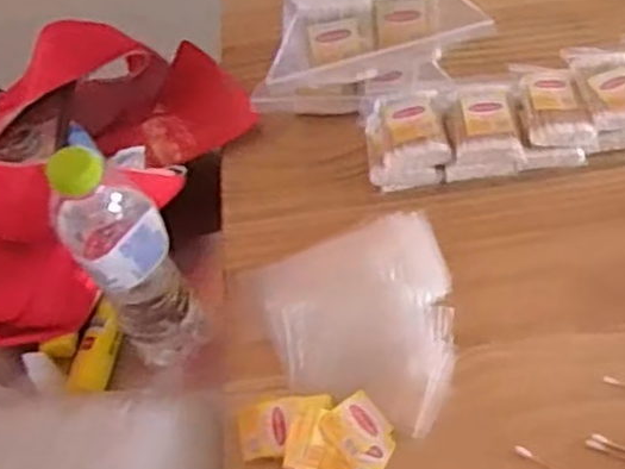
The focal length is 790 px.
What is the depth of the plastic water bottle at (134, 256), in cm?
58.9
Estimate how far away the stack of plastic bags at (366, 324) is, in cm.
60.3
